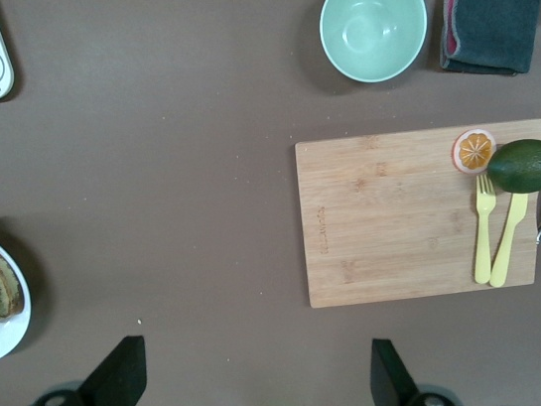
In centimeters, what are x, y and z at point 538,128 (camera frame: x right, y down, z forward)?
(35.1, -9.8, 48.5)

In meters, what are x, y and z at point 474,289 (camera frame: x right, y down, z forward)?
(0.297, 0.126, 0.540)

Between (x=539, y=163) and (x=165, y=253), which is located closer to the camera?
(x=539, y=163)

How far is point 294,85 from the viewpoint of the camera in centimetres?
49.2

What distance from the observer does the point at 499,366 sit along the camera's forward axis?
583 mm

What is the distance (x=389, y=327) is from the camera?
570 millimetres

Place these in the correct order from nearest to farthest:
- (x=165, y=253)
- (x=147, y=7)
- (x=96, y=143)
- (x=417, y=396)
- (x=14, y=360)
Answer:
(x=417, y=396) < (x=147, y=7) < (x=96, y=143) < (x=165, y=253) < (x=14, y=360)

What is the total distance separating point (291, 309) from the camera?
567mm

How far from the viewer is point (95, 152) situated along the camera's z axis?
1.701 ft

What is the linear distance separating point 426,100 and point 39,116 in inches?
19.81

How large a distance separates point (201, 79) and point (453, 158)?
34.2 cm

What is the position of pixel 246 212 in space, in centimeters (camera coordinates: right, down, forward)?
(-3.2, 1.4, 53.3)

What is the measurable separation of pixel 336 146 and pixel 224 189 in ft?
0.523

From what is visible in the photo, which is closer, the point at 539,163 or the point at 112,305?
the point at 539,163

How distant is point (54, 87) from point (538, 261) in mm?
708

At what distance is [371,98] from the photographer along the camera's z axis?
493 mm

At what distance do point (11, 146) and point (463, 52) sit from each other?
583 millimetres

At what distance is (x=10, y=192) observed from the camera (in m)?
0.534

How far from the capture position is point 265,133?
50.7 centimetres

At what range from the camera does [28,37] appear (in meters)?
0.486

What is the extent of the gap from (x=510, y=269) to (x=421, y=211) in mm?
163

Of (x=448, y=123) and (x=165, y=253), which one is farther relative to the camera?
(x=165, y=253)

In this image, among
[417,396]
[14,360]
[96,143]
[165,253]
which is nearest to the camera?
[417,396]
